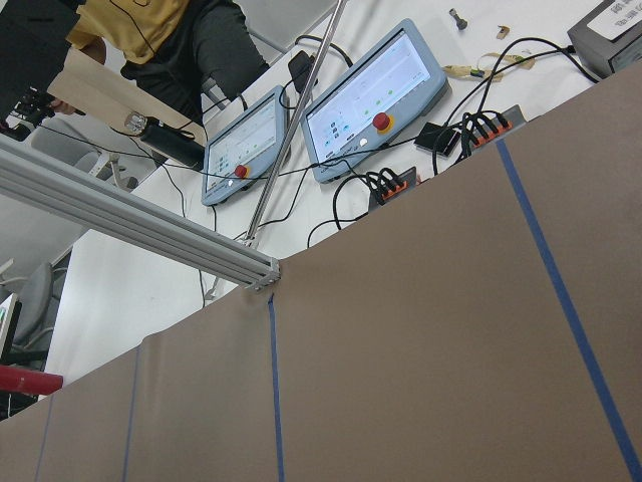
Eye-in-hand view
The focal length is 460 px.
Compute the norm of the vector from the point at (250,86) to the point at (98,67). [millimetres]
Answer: 381mm
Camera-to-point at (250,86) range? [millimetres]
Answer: 1276mm
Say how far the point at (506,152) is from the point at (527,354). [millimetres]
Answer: 235mm
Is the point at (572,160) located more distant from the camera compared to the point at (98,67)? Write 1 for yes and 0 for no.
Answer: 0
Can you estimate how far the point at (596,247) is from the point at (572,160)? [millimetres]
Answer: 102mm
